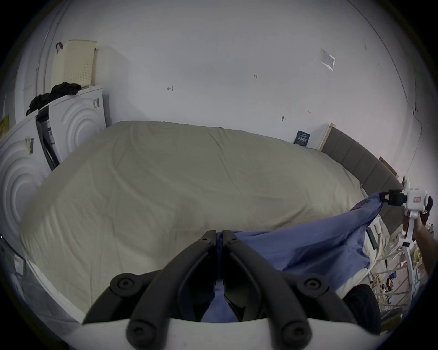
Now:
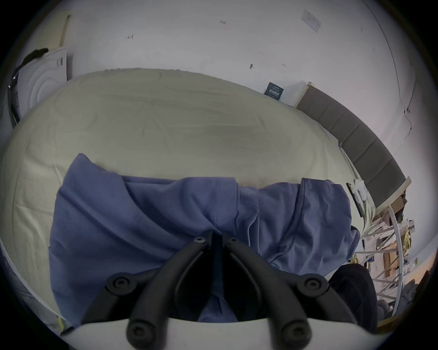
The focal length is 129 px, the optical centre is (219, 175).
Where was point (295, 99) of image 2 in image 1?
[319, 142]
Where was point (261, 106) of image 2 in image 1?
[301, 172]
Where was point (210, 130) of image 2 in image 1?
[286, 222]
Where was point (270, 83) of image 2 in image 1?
[299, 131]
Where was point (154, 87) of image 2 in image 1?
[227, 170]
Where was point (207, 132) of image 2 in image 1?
[286, 225]
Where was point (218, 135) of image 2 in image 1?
[291, 226]
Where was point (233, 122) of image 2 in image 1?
[294, 207]
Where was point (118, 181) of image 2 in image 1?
hidden
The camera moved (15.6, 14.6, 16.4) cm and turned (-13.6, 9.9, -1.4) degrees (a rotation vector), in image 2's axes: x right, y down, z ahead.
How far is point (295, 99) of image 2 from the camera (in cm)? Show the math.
Same point in image 1: (319, 142)
Lens distortion: too large to triangulate
Depth by eye ~ 103.7 cm
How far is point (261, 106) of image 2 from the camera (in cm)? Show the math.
Same point in image 1: (301, 172)
Lens distortion: too large to triangulate
Depth by eye ~ 50.1 cm
